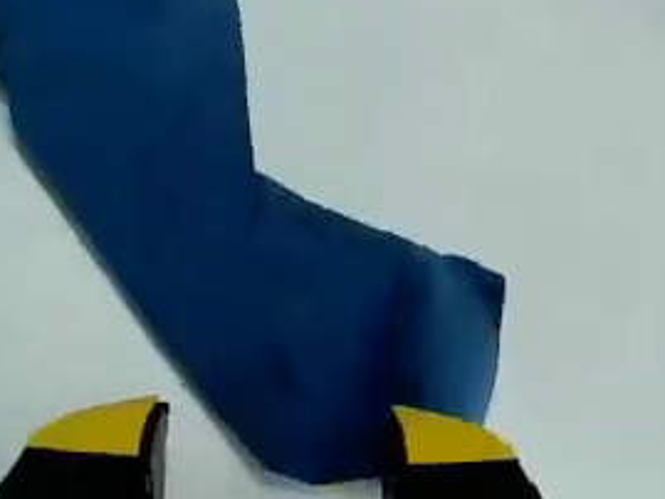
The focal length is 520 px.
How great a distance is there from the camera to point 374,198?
0.746ft

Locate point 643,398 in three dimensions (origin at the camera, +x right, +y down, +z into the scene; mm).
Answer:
(151, 76, 212)

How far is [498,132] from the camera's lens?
267 millimetres

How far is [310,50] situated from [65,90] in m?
0.13

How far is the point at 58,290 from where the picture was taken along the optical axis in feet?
0.57

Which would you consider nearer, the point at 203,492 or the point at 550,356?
the point at 203,492

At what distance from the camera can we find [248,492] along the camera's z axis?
0.16 metres

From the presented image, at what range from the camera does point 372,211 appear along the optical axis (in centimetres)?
22.4

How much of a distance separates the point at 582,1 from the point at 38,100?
421mm

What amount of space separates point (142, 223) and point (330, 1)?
0.19 meters

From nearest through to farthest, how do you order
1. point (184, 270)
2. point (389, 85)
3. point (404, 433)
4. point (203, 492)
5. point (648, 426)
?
point (404, 433) < point (203, 492) < point (184, 270) < point (648, 426) < point (389, 85)

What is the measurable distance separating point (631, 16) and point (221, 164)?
42.5 centimetres

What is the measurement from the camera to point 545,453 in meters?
0.19

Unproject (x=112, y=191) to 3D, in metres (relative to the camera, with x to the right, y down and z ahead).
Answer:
(-0.084, -0.021, 0.186)

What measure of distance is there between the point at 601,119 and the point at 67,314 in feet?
1.04

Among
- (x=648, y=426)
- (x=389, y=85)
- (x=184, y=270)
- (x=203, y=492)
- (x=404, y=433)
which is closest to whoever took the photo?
(x=404, y=433)

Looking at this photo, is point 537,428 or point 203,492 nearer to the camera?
point 203,492

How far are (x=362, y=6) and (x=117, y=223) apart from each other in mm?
203

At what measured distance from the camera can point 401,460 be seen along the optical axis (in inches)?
3.71

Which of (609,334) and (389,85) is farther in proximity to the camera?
(389,85)

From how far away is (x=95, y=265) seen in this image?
0.599ft

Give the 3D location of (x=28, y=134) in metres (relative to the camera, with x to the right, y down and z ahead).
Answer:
(-0.126, -0.045, 0.187)

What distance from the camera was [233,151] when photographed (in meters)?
0.20
